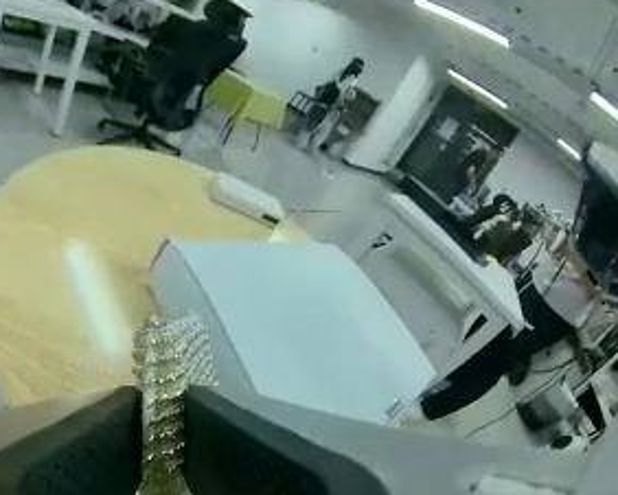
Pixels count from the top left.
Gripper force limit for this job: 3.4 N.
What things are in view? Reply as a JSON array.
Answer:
["gripper fingers", "shiny ridged object", "white box", "round wooden table", "small white object", "black office chair", "white desk", "yellow-green covered table", "people", "ceiling lights", "cables"]
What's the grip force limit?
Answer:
The grip force limit is 3.4 N.
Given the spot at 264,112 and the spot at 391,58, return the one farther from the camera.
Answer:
spot at 391,58
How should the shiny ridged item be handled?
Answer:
Keep a steady, gentle grip on it so it doesn't slip or get crushed.
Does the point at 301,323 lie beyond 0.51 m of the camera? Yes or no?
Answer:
no
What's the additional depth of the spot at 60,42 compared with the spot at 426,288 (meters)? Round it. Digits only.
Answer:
1.0
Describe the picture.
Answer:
A gripper holds a shiny ridged object near a white box at a round wooden table, in a tilted view of a busy workroom with desks, a black chair and people in the background.
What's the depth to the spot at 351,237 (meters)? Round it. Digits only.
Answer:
3.5
